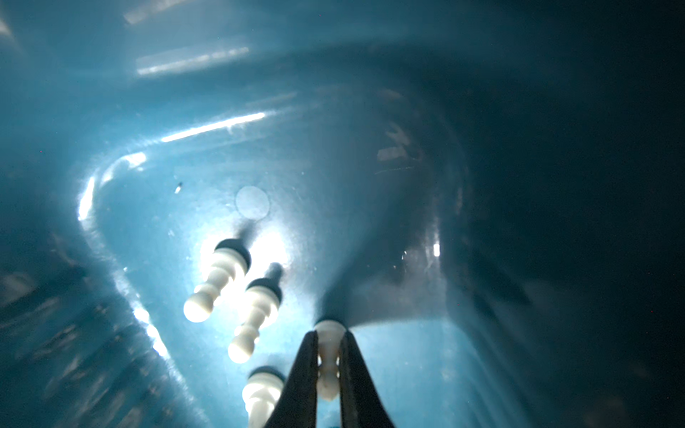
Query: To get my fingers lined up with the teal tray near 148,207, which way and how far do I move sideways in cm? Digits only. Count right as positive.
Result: -6.4
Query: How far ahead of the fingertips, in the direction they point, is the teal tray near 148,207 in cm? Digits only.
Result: 1.6
